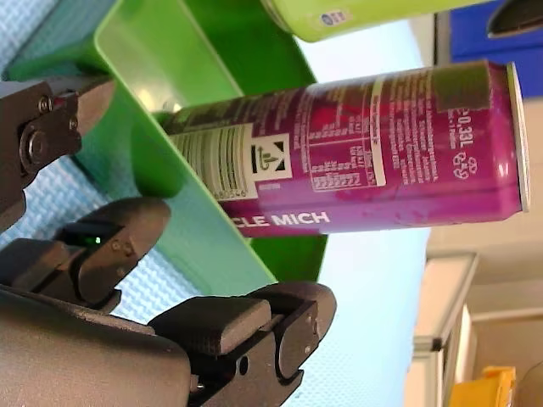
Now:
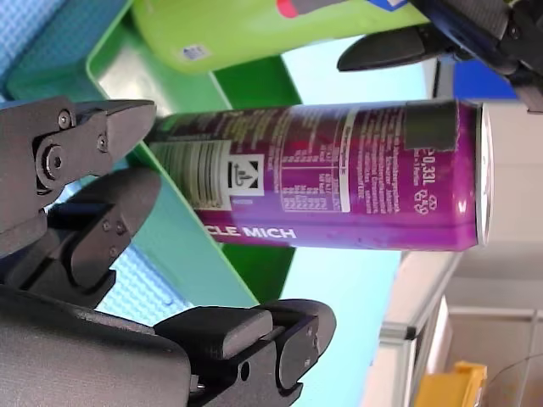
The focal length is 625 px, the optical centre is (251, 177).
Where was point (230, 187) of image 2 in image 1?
[255, 173]
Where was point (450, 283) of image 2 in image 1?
[470, 290]
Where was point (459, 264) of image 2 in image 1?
[476, 270]
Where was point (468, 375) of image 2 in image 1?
[497, 378]
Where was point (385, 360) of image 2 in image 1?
[416, 374]
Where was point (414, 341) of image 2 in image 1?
[441, 352]
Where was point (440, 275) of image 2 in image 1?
[462, 284]
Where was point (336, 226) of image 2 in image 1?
[372, 203]
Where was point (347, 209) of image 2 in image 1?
[382, 183]
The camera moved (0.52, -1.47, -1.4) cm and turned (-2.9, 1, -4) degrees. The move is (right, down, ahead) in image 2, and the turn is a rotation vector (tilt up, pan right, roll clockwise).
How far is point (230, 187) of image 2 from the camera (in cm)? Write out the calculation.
In image 1: (255, 173)
Lens distortion: small
Corrected for the turn = (255, 173) rotated by (2.9, -1, 4) degrees = (245, 141)
Shift in y = 141 − 187 = -46 px
Pixels from centre = 141 − 177 = -36 px
Depth = (focal length × move down − pixels from centre × move ahead) ÷ shift = (625 × (-1.47) − (-36) × (-1.4)) ÷ (-46) = (-918.75 − 50.4) ÷ (-46) = -969.15 ÷ (-46) = 21.1 cm
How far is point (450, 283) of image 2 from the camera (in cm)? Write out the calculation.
In image 1: (470, 290)
Lens distortion: too large to triangulate
Depth by eye ≈ 133.4 cm
